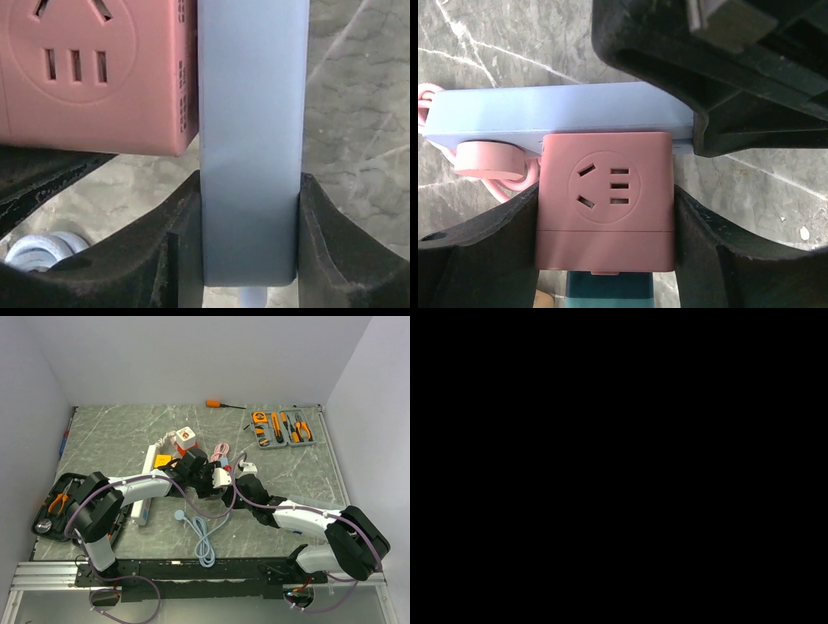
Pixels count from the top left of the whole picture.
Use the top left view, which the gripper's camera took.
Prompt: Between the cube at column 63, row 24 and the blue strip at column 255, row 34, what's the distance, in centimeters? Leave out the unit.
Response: 4.4

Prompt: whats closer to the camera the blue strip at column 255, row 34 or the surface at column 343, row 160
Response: blue strip at column 255, row 34

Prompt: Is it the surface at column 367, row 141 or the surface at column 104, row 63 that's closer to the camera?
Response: surface at column 104, row 63

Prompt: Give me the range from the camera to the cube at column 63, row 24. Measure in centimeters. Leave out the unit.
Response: 10.7

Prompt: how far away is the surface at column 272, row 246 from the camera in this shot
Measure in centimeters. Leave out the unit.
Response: 12.4

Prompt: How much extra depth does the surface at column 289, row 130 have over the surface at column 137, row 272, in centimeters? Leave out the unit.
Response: 4.3

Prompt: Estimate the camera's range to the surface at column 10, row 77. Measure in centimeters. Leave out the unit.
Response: 11.5

